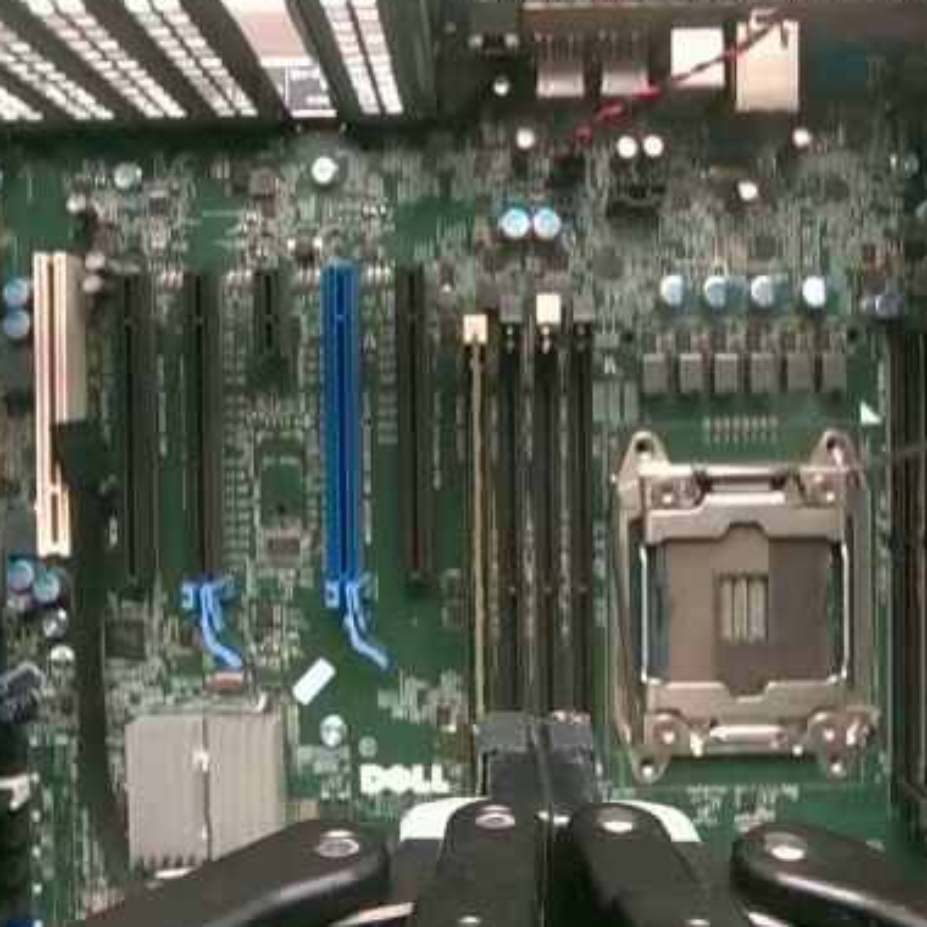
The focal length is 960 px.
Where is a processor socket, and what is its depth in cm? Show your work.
Location: (745, 650)
Opposite edges: (740, 467), (747, 754)
Size in pixels = √((747 − 740)² + (754 − 467)²) = 287 px
Real size ≈ 8.4 cm
Distance from the camera = focal length × real size ÷ size in pixels = 960 × 8.4 ÷ 287 = 28.1 cm
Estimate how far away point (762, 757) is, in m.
0.283
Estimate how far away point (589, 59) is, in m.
0.269
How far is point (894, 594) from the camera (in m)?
0.283
